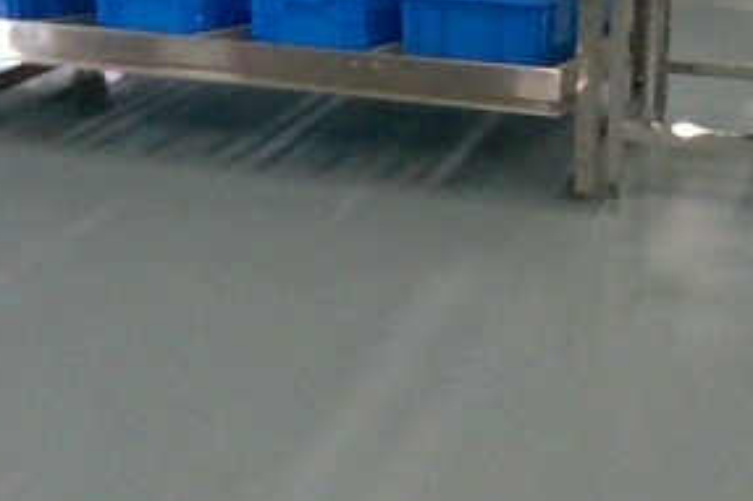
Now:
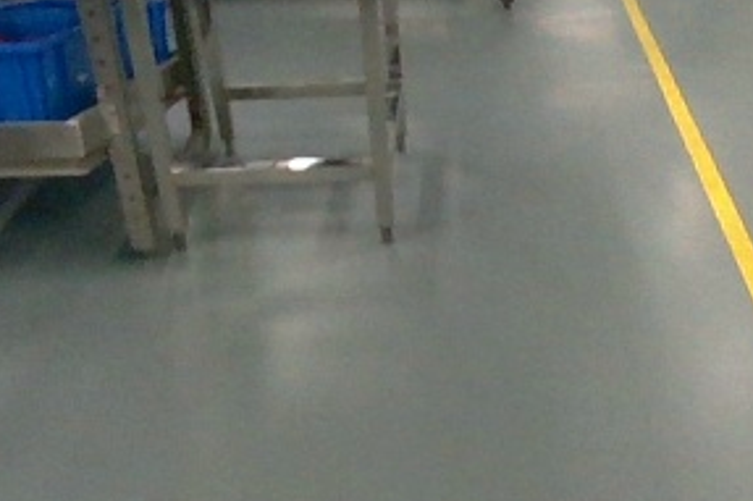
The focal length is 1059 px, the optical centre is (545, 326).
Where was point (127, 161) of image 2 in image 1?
[588, 111]
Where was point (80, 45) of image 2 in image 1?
[569, 6]
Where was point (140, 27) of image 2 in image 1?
out of view
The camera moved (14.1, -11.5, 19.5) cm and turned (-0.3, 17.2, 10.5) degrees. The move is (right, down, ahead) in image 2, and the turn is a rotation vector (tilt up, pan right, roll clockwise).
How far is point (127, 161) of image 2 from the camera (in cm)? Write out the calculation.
In image 1: (588, 111)
Lens distortion: small
With the camera's turn undone = (588, 111) rotated by (0.3, -17.2, -10.5) degrees = (222, 122)
Shift in x = 222 - 127 = 95 px
Pixels from centre = 222 - 545 = -323 px
Depth = (focal length * move right - pixels from centre * move ahead) / shift = (1059 * 14.1 - (-323) * 19.5) / 95 = (14931.9 - (-6298.5)) / 95 = 21230.4 / 95 = 223.5 cm
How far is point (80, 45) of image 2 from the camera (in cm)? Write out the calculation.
In image 1: (569, 6)
Lens distortion: small
With the camera's turn undone = (569, 6) rotated by (0.3, -17.2, -10.5) degrees = (181, 16)
Shift in x = 181 - 80 = 101 px
Pixels from centre = 181 - 545 = -364 px
Depth = (focal length * move right - pixels from centre * move ahead) / shift = (1059 * 14.1 - (-364) * 19.5) / 101 = (14931.9 - (-7098)) / 101 = 22029.9 / 101 = 218.1 cm
